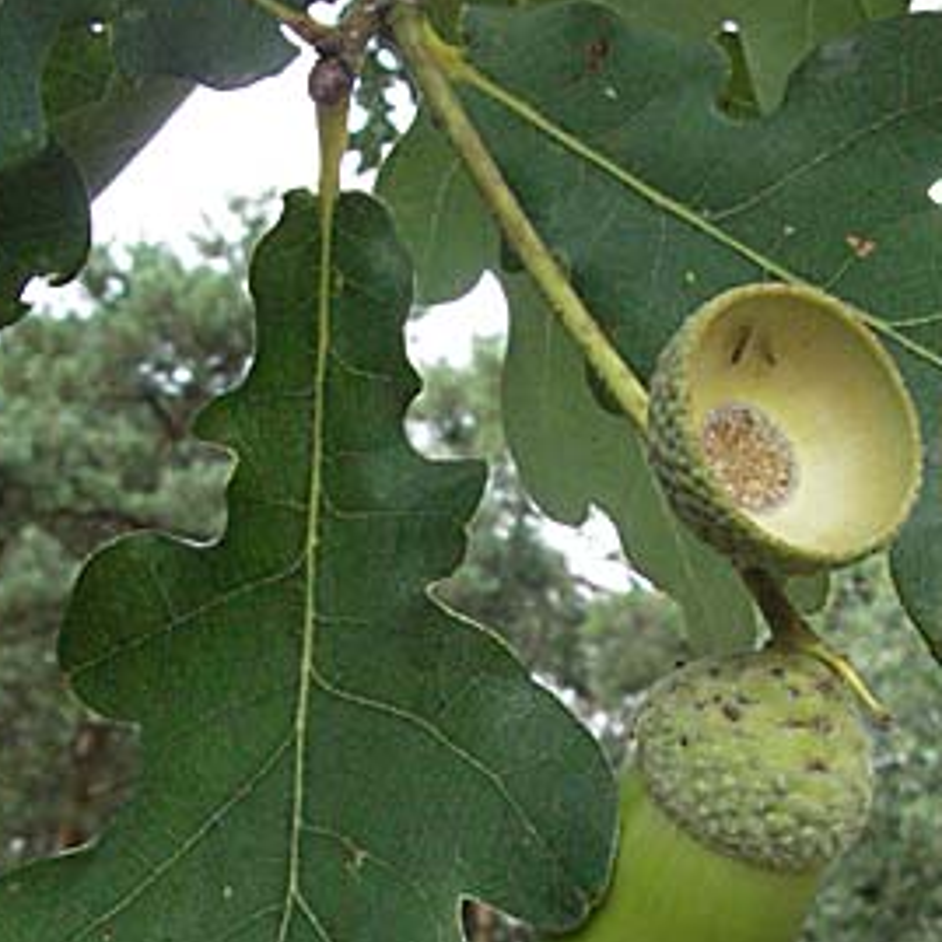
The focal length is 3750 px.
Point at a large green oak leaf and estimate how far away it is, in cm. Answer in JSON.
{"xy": [285, 870], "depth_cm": 28.6}
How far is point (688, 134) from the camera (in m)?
0.282
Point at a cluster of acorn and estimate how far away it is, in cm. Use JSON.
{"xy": [751, 719], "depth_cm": 24.9}
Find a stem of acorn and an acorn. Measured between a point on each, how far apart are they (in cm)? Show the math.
Stem of acorn: at (509, 208), depth ≈ 26.7 cm
Acorn: at (705, 870), depth ≈ 25.4 cm
Difference in the image plane ≈ 4.8 cm
Depth difference = 26.7 − 25.4 = 1.3 cm
Distance = √(difference in the image plane² + depth difference²) = √(4.8² + 1.3²) = 5.0 cm
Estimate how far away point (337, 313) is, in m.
0.287
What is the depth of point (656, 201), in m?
0.282
